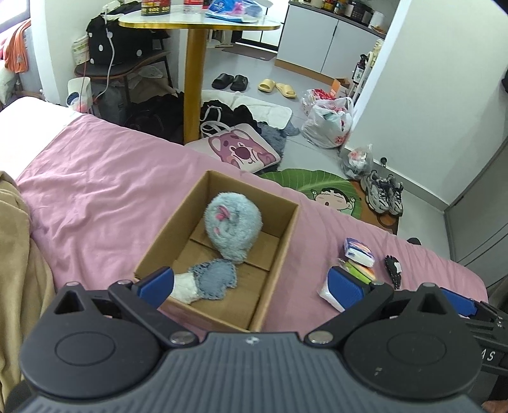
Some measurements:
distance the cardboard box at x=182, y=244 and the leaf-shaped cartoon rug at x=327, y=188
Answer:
As the crow flies, the cardboard box at x=182, y=244 to the leaf-shaped cartoon rug at x=327, y=188 is 965 mm.
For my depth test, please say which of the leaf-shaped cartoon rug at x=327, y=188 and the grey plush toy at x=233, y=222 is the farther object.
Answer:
Of the leaf-shaped cartoon rug at x=327, y=188 and the grey plush toy at x=233, y=222, the one farther from the camera is the leaf-shaped cartoon rug.
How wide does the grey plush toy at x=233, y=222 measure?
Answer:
The grey plush toy at x=233, y=222 measures 84 mm across.
